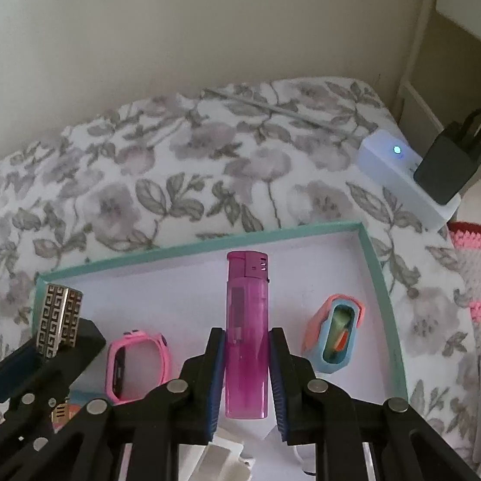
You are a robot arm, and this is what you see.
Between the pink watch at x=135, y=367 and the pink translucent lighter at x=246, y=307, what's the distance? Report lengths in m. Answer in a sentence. The direct distance between the pink watch and the pink translucent lighter works out to 0.129 metres.
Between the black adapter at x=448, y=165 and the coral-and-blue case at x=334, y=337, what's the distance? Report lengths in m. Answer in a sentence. The direct distance between the black adapter and the coral-and-blue case works out to 0.169 metres.
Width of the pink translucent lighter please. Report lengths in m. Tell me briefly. The width of the pink translucent lighter is 0.019 metres.
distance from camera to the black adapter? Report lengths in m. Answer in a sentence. The camera is separated from the black adapter by 0.156 metres.
